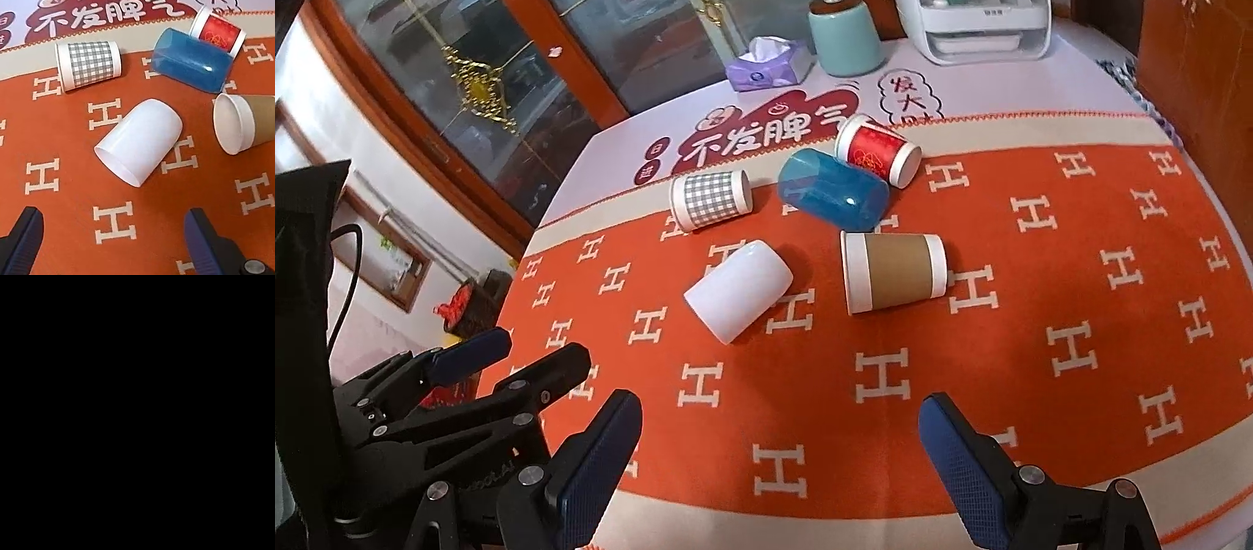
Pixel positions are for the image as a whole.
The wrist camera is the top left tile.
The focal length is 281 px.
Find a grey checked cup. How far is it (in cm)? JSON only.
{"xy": [88, 65], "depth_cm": 37.5}
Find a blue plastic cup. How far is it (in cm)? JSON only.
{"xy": [191, 65], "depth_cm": 35.8}
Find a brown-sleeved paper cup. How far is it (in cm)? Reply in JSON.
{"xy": [252, 122], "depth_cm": 29.0}
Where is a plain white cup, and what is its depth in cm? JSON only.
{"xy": [139, 141], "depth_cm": 30.6}
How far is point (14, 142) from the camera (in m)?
0.390
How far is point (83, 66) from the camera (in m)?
0.373
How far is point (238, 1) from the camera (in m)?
0.497
